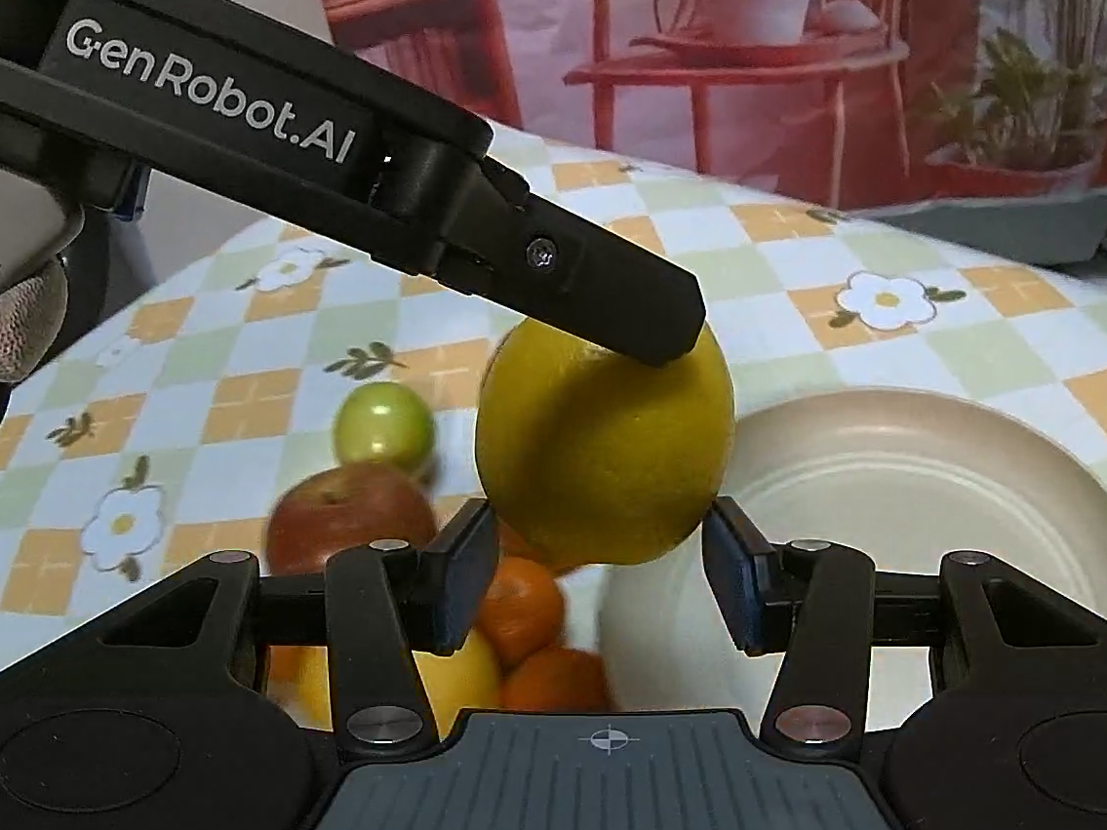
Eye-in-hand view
(1) If the wrist turned the camera toward the plate at (902,475), would it be turning right or left?
Solution: Right
(2) If we cropped this photo down to only its left half, would the part of the plate at (902,475) still be in it?
Solution: No
